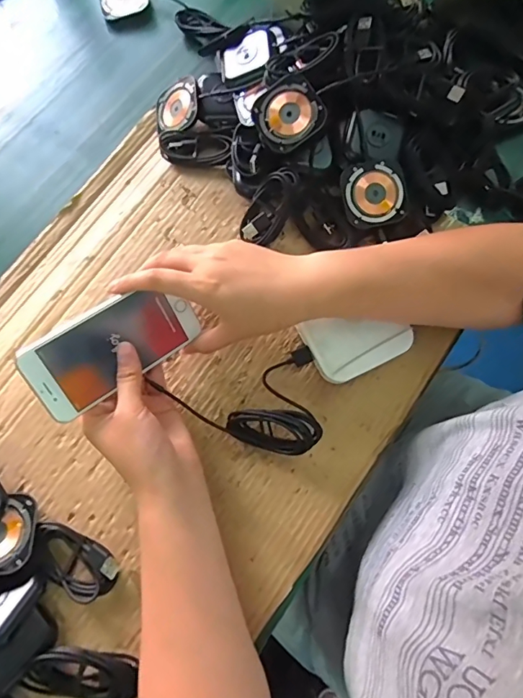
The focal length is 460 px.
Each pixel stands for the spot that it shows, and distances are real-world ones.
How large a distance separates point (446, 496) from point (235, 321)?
198mm

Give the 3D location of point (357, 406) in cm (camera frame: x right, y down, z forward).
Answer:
(8.7, 5.1, 42.5)

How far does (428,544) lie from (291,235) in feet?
0.95

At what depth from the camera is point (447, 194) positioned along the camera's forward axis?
43.7 centimetres

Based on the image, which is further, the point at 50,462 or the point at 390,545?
the point at 50,462

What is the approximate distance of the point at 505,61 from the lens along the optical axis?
1.577 feet

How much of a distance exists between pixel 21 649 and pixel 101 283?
0.993ft

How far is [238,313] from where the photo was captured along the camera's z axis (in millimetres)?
362

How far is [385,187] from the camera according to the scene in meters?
0.42

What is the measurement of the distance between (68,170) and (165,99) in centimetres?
13.4

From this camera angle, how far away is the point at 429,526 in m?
0.33

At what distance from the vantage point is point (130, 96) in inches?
19.97

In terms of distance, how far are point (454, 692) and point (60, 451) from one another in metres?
0.33

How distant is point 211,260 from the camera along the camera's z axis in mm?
359

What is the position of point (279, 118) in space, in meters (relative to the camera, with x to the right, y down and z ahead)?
(0.017, -0.215, 0.410)

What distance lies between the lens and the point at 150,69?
1.690 ft

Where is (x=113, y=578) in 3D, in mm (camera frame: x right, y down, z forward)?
(-119, 181, 380)

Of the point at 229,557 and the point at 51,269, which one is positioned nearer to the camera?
the point at 229,557

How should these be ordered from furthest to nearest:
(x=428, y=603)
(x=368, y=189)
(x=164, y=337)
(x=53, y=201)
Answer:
(x=53, y=201) → (x=368, y=189) → (x=164, y=337) → (x=428, y=603)

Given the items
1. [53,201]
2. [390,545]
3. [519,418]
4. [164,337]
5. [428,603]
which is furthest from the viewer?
[53,201]

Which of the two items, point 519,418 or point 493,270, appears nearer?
point 519,418

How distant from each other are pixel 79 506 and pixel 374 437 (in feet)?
0.86

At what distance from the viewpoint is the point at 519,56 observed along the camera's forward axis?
47.7cm
